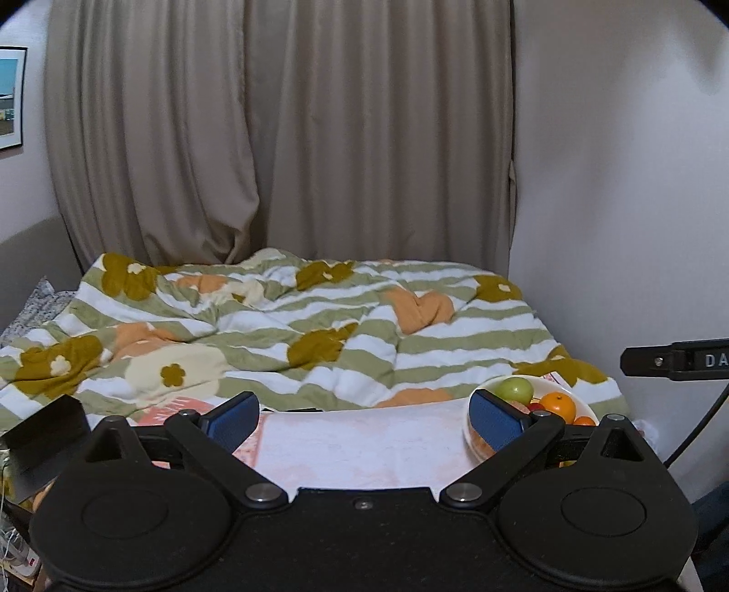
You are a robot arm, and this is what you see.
Of pixel 235,253 and pixel 321,74, the shallower in depth is pixel 321,74.
A string stretched from pixel 321,74 to pixel 235,253 would measure 3 feet.
The Euclidean distance from pixel 181,164 to pixel 137,216 measures 1 foot.
From pixel 397,166 to pixel 459,180 it is 1 foot.
Along the camera's viewing axis, pixel 397,166 is 4 feet out.
Out of pixel 415,208 and pixel 181,164, closest to the camera is pixel 181,164.
In camera coordinates, pixel 137,216 has a depth of 4 feet.
